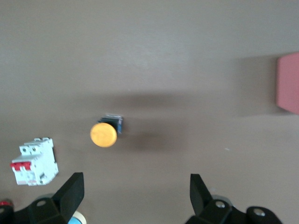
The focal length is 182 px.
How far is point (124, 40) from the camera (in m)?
0.324
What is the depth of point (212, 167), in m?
0.374
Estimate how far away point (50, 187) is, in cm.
38.0
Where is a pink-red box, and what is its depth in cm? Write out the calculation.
Pixel: (288, 83)
Edge pixels: (287, 54), (287, 110)
Span in pixels = 110 - 54 = 56 px
Real span ≈ 9.6 cm
Distance from the camera = focal length · real span / span in pixels = 182 · 9.6 / 56 = 31.2 cm
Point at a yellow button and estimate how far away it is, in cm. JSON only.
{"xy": [104, 133], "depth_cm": 27.8}
